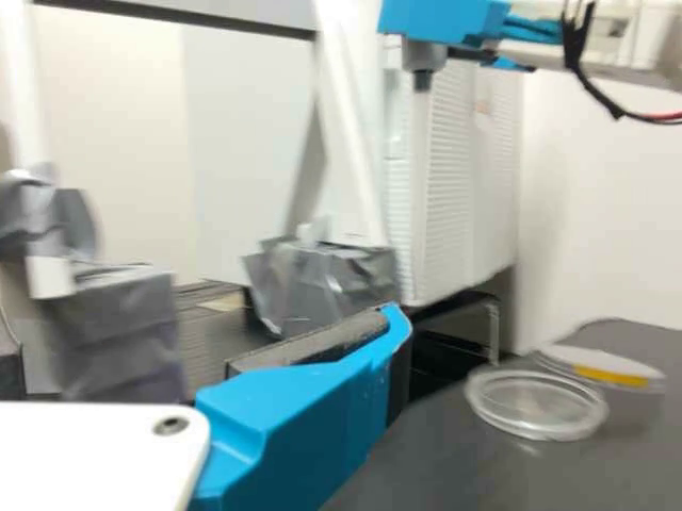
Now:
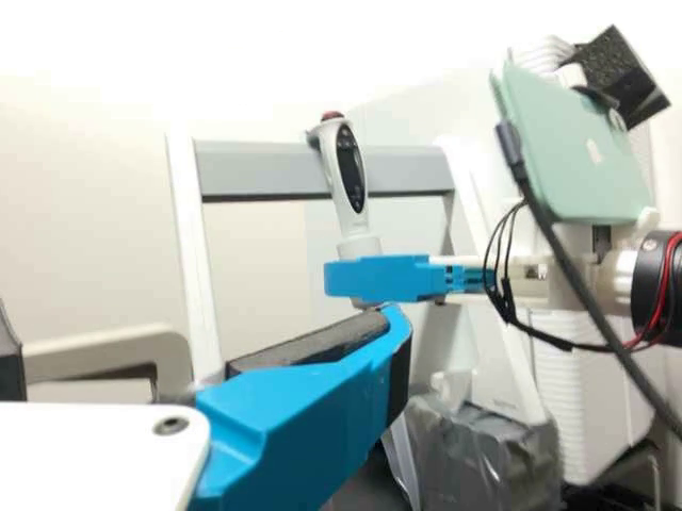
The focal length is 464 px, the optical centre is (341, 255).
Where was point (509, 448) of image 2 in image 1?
[351, 266]
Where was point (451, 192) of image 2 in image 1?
[317, 35]
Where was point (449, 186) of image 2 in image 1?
[315, 27]
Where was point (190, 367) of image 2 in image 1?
[15, 156]
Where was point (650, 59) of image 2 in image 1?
out of view
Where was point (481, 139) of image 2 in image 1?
out of view
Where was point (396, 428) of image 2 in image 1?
[265, 274]
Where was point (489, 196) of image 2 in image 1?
[353, 43]
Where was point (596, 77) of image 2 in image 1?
out of view
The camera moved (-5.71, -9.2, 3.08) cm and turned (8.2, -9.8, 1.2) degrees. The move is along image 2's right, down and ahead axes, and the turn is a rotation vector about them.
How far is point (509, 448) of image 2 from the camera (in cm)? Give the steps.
Same point in image 1: (351, 266)
Lens distortion: small
Without the rotation = (351, 266) rotated by (-8.2, 9.8, -1.2) degrees = (433, 333)
Disparity in y = 333 - 448 = -115 px
Pixels from centre = 333 - 255 = 78 px
Depth = (focal length × move down - pixels from centre × move ahead) / disparity = (464 × (-9.2) - 78 × 3.08) / (-115) = (-4268.8 - 240.24) / (-115) = -4509.04 / (-115) = 39.2 cm
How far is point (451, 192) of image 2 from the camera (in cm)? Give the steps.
Same point in image 1: (317, 35)
Lens distortion: small
Without the rotation = (317, 35) rotated by (-8.2, 9.8, -1.2) degrees = (392, 111)
Disparity in y = 111 - 192 = -81 px
Pixels from centre = 111 - 255 = -144 px
Depth = (focal length × move down - pixels from centre × move ahead) / disparity = (464 × (-9.2) - (-144) × 3.08) / (-81) = (-4268.8 - (-443.52)) / (-81) = -3825.28 / (-81) = 47.2 cm
